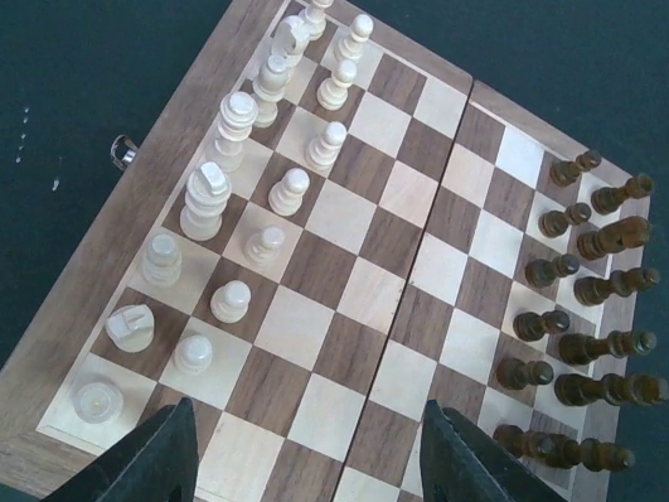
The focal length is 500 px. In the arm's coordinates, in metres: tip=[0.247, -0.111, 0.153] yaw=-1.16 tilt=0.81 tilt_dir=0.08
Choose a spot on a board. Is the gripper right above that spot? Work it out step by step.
Board: pixel (365, 315)
Spot straight below the gripper: (218, 425)
Offset right in the picture: about 0.068 m
Offset up in the picture: about 0.050 m
Picture right, in the arm's axes = (cos(yaw), sin(yaw)) = (cos(-1.16), sin(-1.16)) = (0.399, -0.917)
Picture up, in the arm's axes = (-sin(yaw), cos(yaw)) = (0.917, 0.399)
Move = offset right * picture right + offset up * picture up = 0.068 * (0.399, -0.917) + 0.050 * (0.917, 0.399) = (0.073, -0.042) m
New position = tip + move = (0.247, -0.111) + (0.073, -0.042) = (0.320, -0.153) m
Distance to move = sqrt(0.073^2 + (-0.042)^2) = 0.084 m
Lined up (within 0.02 m)? 0.084 >= 0.02, so no
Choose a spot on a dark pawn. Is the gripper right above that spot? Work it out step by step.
Dark pawn: pixel (531, 327)
Spot straight below the gripper: (218, 425)
Offset right in the picture: about 0.155 m
Offset up in the picture: about 0.048 m
Picture right, in the arm's axes = (cos(yaw), sin(yaw)) = (cos(-1.16), sin(-1.16)) = (0.399, -0.917)
Picture up, in the arm's axes = (-sin(yaw), cos(yaw)) = (0.917, 0.399)
Move = offset right * picture right + offset up * picture up = 0.155 * (0.399, -0.917) + 0.048 * (0.917, 0.399) = (0.106, -0.123) m
New position = tip + move = (0.247, -0.111) + (0.106, -0.123) = (0.353, -0.234) m
Distance to move = sqrt(0.106^2 + (-0.123)^2) = 0.162 m
Lined up (within 0.02 m)? 0.162 >= 0.02, so no
